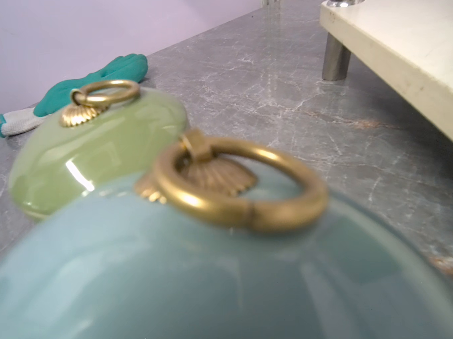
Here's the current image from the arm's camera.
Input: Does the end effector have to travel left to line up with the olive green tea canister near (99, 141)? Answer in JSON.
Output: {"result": true}
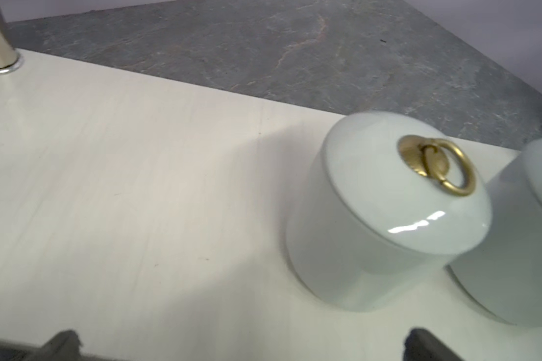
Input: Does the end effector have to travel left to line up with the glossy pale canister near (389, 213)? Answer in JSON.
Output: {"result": false}
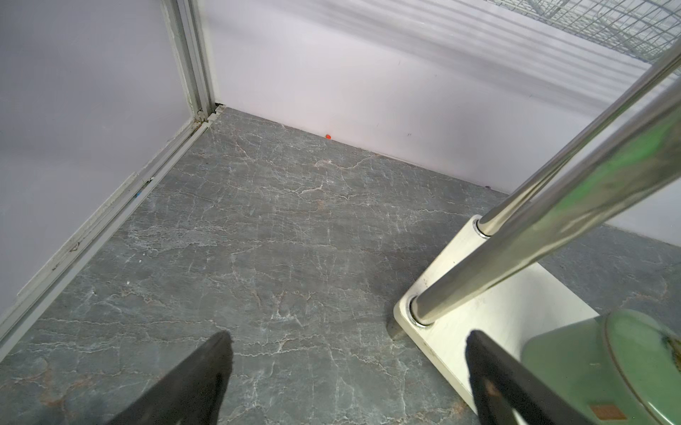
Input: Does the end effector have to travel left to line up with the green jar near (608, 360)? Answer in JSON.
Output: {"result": false}
